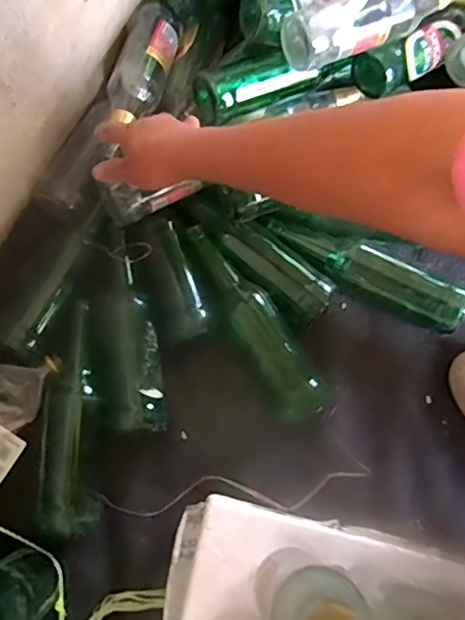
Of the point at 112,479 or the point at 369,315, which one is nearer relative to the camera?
the point at 112,479

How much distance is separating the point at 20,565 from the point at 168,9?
26.26 inches

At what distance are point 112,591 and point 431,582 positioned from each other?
1.082ft

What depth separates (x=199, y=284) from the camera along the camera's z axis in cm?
69.4

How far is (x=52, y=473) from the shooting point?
2.030ft

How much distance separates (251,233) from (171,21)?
1.002 ft

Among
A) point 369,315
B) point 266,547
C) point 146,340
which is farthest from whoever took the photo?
point 369,315

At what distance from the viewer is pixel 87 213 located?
71.5 cm

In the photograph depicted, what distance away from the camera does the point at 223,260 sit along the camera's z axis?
2.301 feet

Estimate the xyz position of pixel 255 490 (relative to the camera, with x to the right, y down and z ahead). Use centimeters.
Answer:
(2.6, 21.1, 69.5)

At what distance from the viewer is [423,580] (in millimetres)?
552

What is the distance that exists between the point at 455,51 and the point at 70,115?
0.507 metres

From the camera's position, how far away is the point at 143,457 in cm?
67.5

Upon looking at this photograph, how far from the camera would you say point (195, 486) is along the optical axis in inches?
26.88

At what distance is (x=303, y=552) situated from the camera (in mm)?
554

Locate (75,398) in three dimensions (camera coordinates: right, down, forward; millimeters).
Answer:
(-177, 99, 642)

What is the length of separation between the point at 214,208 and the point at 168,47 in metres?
0.222

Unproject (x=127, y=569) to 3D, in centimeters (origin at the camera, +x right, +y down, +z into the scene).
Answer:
(-11.8, 28.6, 65.0)

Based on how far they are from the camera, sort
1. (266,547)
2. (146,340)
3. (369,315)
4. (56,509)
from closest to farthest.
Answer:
(266,547), (56,509), (146,340), (369,315)

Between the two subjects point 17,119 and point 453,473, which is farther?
point 453,473

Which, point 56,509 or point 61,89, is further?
point 61,89

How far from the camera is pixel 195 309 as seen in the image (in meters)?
0.684

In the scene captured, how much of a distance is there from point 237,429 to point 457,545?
279 millimetres
